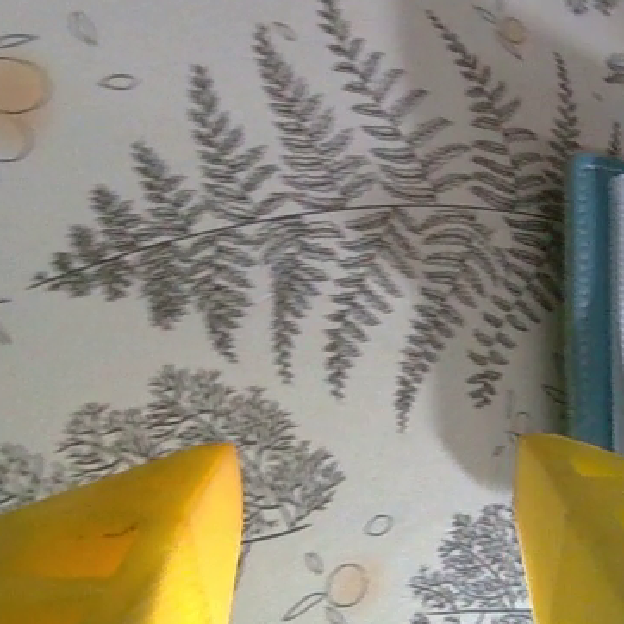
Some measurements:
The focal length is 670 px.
Moving straight along its axis, the tool tip reaches the level of the card holder @ <588, 312> after 73mm.
To bring the tool in line with the card holder @ <588, 312>, nudge it right.
